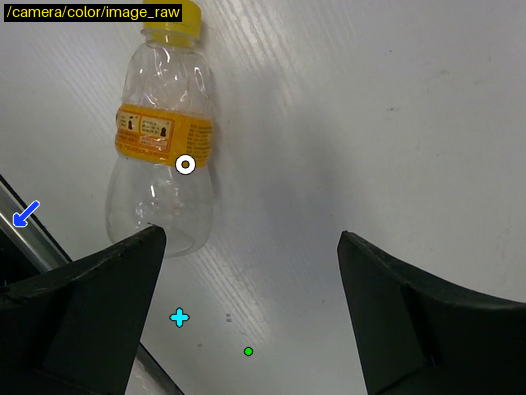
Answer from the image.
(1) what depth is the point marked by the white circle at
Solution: approx. 7.4 inches
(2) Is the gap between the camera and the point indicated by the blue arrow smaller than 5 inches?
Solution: nope
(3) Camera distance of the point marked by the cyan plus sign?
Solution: approx. 11.0 inches
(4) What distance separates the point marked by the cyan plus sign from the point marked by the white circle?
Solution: approx. 6.1 inches
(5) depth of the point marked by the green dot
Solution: approx. 11.6 inches
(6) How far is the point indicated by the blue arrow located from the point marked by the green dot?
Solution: approx. 8.6 inches
